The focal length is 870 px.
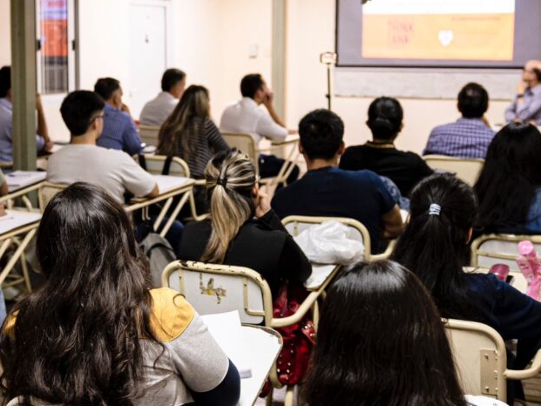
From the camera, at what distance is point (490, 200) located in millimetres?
3199

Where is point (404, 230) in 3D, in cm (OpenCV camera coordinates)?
(36, 7, 237)

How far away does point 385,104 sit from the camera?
434 centimetres

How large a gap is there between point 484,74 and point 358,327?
884 centimetres

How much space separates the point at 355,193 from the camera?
139 inches

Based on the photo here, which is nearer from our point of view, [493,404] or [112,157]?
[493,404]

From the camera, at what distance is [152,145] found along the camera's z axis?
676cm

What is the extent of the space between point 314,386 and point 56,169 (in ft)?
10.0

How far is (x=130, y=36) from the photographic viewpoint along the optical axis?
349 inches

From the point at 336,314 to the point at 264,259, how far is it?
1.32m

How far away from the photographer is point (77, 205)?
182 cm

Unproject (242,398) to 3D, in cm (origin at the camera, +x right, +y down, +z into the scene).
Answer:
(-6, 44, 196)

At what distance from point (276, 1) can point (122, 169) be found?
21.2ft

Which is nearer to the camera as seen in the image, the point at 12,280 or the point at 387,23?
the point at 12,280

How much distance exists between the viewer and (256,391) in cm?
198

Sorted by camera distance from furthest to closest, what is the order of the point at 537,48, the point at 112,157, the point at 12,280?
the point at 537,48, the point at 12,280, the point at 112,157

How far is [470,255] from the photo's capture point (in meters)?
2.93

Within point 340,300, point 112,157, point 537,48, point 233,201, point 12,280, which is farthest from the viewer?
point 537,48

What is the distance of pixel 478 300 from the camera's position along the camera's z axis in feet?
7.65

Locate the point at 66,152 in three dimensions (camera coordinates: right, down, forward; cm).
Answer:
(-100, -25, 422)

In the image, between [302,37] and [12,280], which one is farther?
[302,37]

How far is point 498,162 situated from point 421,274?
1023 millimetres

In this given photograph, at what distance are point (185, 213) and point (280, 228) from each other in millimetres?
2638
